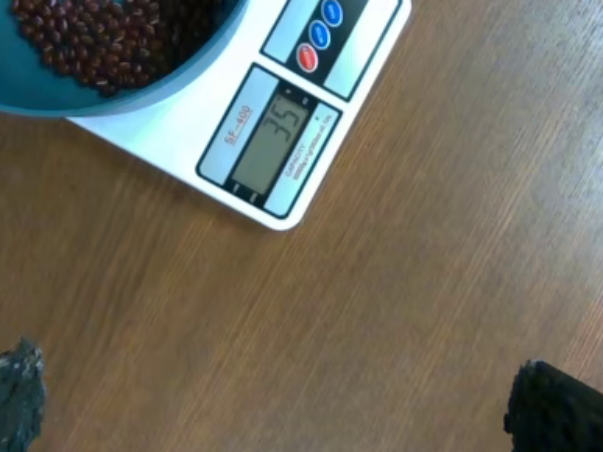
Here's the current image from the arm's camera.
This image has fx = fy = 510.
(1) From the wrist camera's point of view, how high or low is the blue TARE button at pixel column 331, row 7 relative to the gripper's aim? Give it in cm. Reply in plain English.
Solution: Aligning the fingers with the blue TARE button at pixel column 331, row 7, as seen in the wrist camera, takes a vertical move of 4.8 centimeters up.
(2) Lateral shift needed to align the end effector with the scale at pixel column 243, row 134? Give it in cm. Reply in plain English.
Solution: Lining my fingers up with the scale at pixel column 243, row 134 takes a sideways move of 2.2 centimeters left.
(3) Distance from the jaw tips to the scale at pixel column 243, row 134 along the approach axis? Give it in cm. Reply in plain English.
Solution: In the pointing direction, the distance still to close between the jaws and the scale at pixel column 243, row 134 is 19.0 centimeters.
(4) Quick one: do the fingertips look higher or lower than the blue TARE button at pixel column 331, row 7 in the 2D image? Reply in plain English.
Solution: In the 2D image, the fingertips appear lower than the blue TARE button at pixel column 331, row 7.
